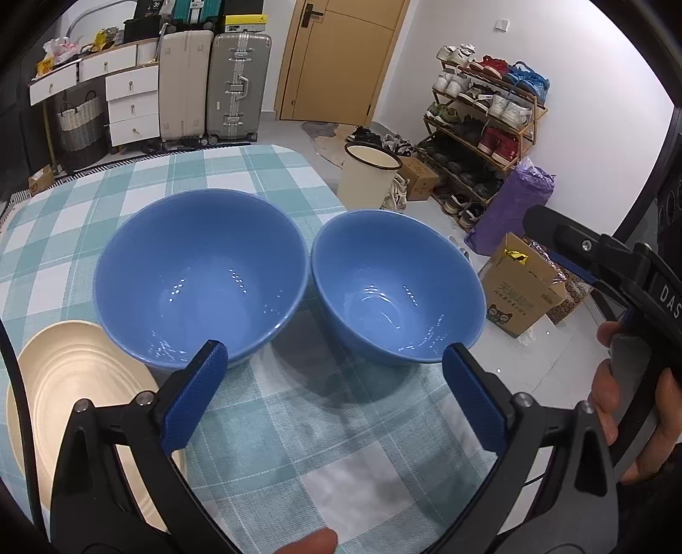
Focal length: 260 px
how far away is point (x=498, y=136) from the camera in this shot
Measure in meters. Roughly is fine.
Somewhere near 1.28m.

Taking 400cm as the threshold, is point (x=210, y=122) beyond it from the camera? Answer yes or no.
no

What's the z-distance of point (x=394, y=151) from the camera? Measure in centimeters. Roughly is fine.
Approximately 213cm.

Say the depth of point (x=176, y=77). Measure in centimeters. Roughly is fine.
Roughly 116cm from the viewpoint.

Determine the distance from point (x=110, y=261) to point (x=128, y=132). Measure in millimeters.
I'd say 1952mm.

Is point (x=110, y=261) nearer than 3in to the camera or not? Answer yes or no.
no

